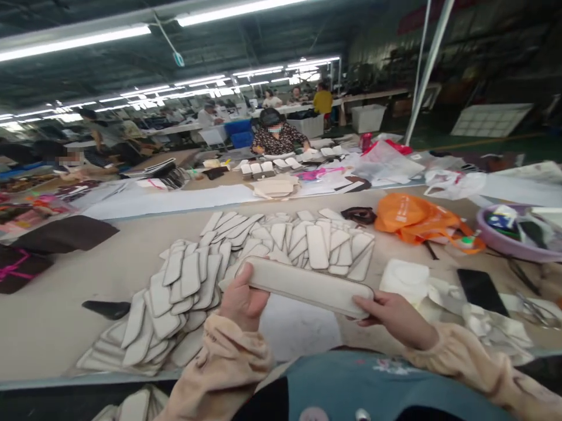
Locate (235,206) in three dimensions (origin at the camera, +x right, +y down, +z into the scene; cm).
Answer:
(-28.1, -2.9, 116.9)

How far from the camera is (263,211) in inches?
41.88

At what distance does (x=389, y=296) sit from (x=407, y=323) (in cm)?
5.5

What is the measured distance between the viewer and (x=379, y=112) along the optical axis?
406.3cm

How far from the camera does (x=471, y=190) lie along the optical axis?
0.881 meters

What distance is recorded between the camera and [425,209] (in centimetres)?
72.7

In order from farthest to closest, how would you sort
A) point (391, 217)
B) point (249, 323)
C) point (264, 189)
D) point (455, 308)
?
point (264, 189), point (391, 217), point (455, 308), point (249, 323)

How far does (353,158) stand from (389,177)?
16.89 inches

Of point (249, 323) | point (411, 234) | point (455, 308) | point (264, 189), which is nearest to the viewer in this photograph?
point (249, 323)

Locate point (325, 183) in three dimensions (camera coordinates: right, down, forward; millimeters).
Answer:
(296, -227, 1178)

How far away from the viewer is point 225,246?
2.579ft

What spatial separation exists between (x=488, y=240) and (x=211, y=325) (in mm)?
900

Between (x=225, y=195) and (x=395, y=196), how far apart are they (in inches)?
41.17

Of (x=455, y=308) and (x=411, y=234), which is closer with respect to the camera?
(x=455, y=308)

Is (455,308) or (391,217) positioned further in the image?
(391,217)

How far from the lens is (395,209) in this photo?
758 millimetres

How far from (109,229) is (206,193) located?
2.164 feet

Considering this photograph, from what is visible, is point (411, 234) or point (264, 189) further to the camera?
point (264, 189)

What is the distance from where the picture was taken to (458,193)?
891 mm

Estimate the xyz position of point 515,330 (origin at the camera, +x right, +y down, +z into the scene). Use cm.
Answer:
(61.1, 41.7, 41.2)

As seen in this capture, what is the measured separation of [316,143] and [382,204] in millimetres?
1852

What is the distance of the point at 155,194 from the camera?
5.283 feet

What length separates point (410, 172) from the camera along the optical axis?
3.695 feet
